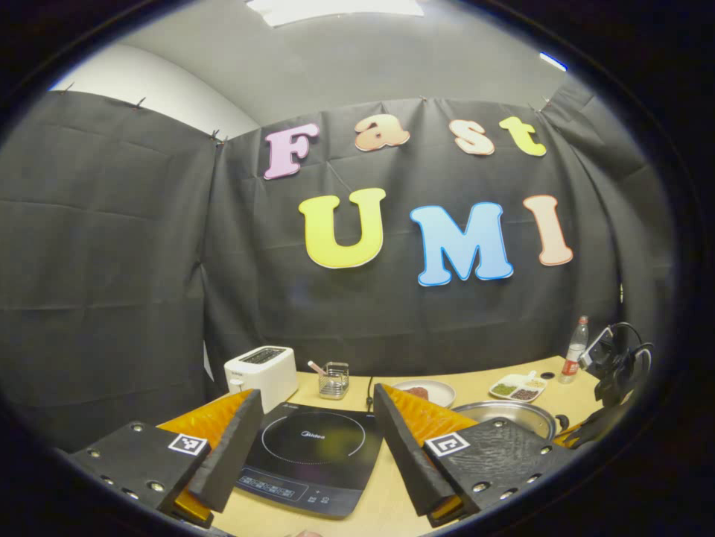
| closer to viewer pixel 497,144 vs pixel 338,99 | Pixel 497,144. |
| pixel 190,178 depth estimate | 36.9 inches. |
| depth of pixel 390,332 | 32.9 inches. |
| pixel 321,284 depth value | 35.2 inches. |
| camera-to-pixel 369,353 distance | 33.0 inches. |
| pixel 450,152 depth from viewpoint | 35.1 inches. |
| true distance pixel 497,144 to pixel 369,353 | 48.0 inches. |
